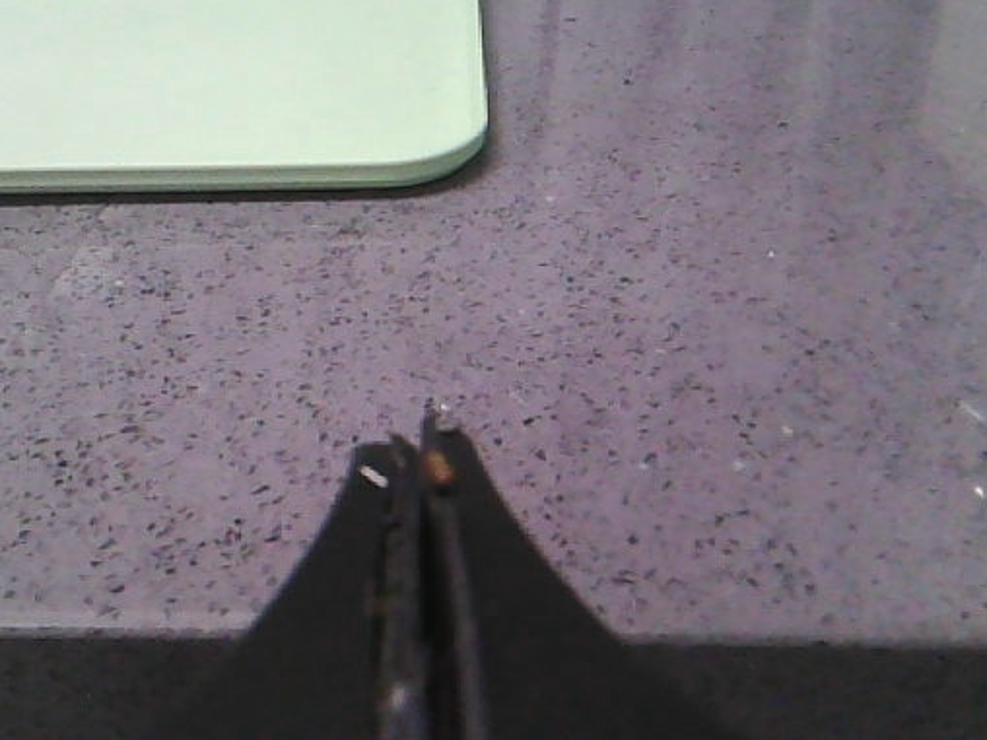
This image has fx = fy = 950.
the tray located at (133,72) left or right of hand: Left.
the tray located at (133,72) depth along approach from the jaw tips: 0.321 meters.
